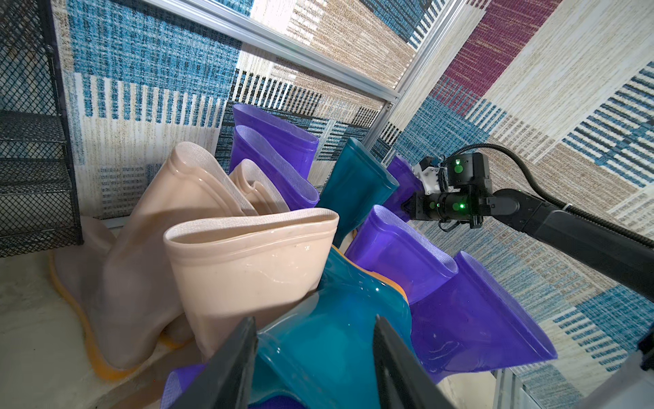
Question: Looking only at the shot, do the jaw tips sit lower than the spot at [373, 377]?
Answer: No.

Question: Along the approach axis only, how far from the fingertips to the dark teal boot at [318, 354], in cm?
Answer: 4.5 cm forward.

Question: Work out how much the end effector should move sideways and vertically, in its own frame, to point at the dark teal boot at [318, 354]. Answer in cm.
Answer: The in-plane displacement from the gripper axis to the dark teal boot at [318, 354] amounts to 0.2 cm right and 9.3 cm down.

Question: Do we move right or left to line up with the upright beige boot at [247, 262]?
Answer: left

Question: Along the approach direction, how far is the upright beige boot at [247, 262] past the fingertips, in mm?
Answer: About 94 mm along the axis.

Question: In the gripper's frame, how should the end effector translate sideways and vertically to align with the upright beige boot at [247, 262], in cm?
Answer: Move the gripper 6.0 cm left and 5.0 cm down.

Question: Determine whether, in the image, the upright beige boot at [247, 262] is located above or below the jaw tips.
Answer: In the image, the upright beige boot at [247, 262] is above the jaw tips.

